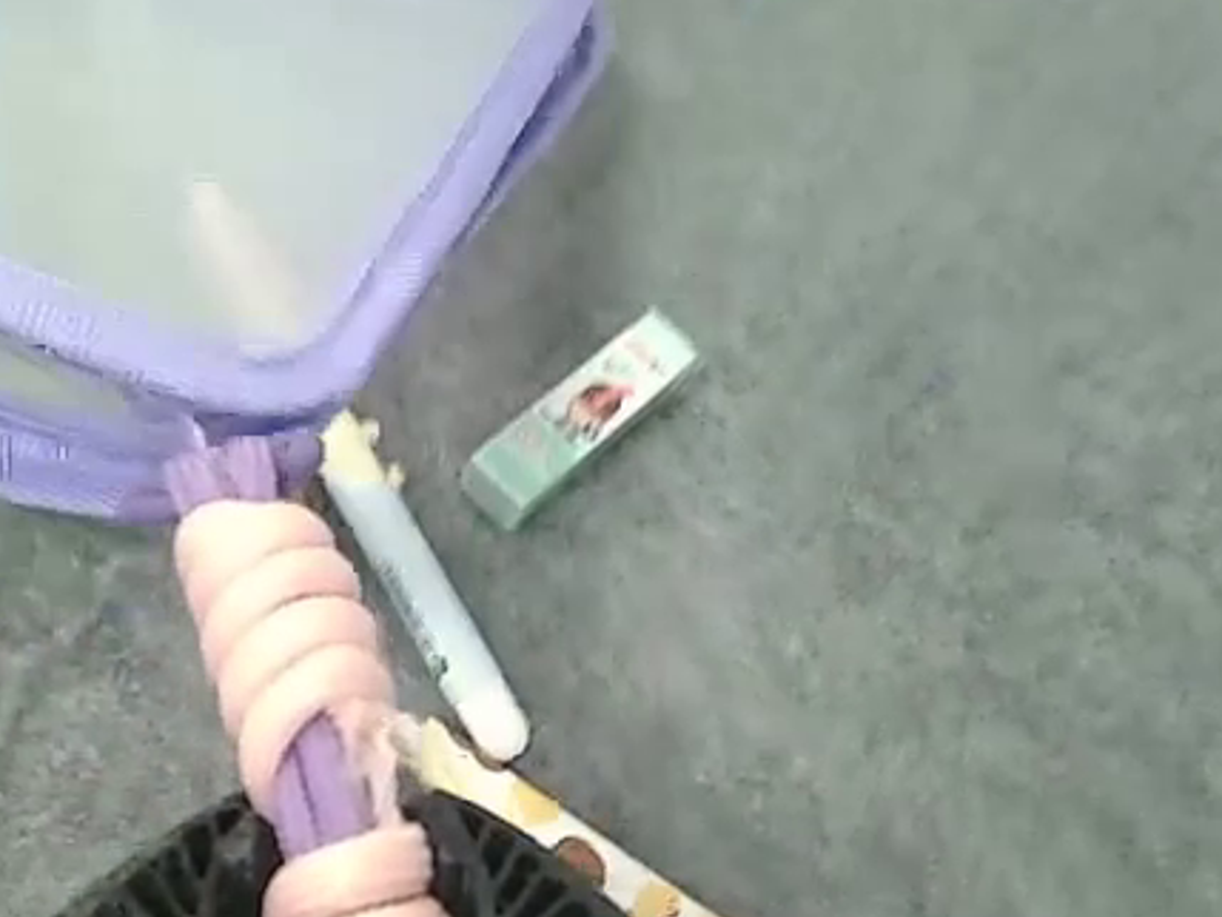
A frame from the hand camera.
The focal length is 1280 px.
To carry something from the white pen at [360, 488] over to the small green eraser at [633, 374], which direction in the camera image does the arm travel, right or left?
A) right B) left
Answer: A) right
From the camera's view, would pushing the small green eraser at [633, 374] on its left side make it slide toward the white pen at [360, 488]?
A) no B) yes
Answer: A) no
